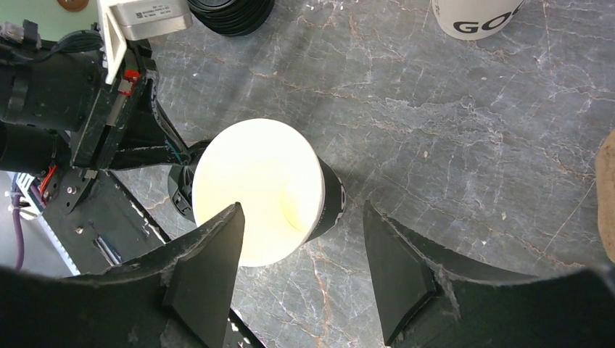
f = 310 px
Euclidean the spot at 500,186–the spot at 611,127 (centimetres): 7.9
distance from camera to the spot at 344,249 (centimetres): 27.2
the spot at 532,164 observed depth (centimetres): 22.9
depth to the spot at 175,42 (centimetres): 38.1
direct distance the spot at 344,249–the spot at 532,164 (centimetres): 15.8
true distance the spot at 555,268 to the spot at 175,42 (centimetres): 43.6
